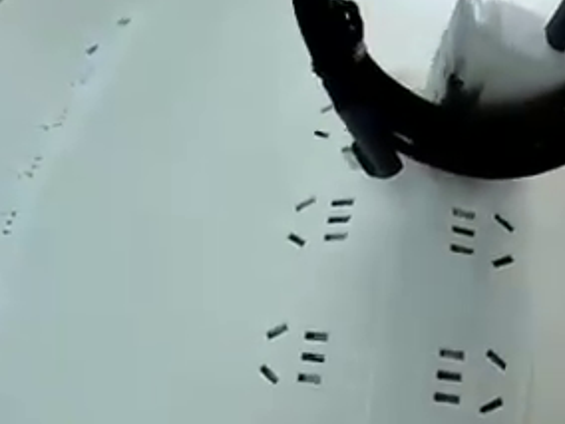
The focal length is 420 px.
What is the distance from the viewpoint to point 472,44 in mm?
104

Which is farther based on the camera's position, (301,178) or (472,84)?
(301,178)

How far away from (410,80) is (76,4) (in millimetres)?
404

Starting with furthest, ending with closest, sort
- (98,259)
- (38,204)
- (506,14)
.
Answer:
(38,204)
(98,259)
(506,14)

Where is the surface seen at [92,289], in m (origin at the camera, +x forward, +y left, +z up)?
(0.193, 0.095, -0.034)

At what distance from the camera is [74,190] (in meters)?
0.232

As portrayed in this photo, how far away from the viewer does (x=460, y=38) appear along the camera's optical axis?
0.108m

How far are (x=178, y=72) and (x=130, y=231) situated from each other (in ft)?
0.368

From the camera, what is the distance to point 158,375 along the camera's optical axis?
161 mm

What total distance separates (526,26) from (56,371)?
236 millimetres

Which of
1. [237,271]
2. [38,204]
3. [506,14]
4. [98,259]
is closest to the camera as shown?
[506,14]

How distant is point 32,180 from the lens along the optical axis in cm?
25.5

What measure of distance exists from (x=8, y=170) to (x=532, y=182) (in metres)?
0.336

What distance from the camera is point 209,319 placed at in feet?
0.544

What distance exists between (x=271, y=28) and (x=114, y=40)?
5.76 inches

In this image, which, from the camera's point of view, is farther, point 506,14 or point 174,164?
point 174,164

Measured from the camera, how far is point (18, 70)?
36.7 centimetres

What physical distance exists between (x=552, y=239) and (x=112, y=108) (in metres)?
0.260

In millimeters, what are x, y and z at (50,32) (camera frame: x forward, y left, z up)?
(386, 255, 211)

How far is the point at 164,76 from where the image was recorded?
10.15 inches

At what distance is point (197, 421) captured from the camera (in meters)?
0.147

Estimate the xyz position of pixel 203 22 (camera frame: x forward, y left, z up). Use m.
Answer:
(0.279, 0.058, 0.138)
